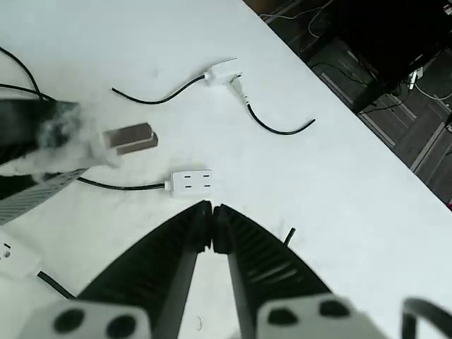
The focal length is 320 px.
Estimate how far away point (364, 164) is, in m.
0.483
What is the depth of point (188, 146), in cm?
41.7
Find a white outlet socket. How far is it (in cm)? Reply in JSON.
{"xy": [192, 182], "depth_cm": 39.1}
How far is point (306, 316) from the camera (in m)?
0.072
